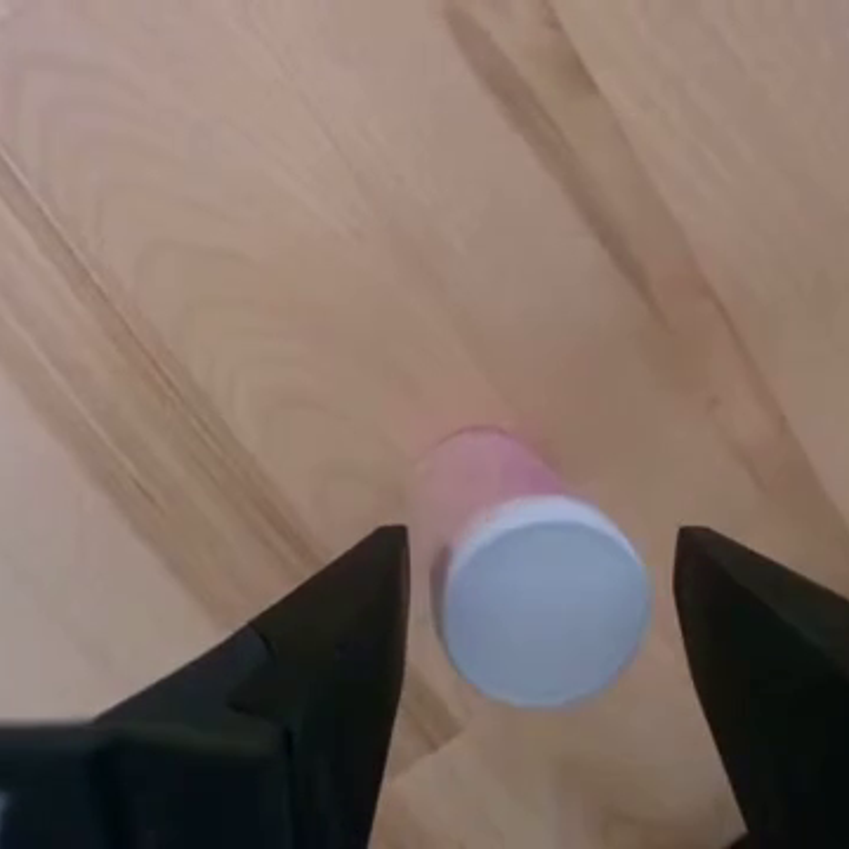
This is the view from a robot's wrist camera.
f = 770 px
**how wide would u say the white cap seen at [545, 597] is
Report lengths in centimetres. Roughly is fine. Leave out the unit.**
3

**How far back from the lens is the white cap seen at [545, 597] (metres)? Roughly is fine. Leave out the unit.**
0.09

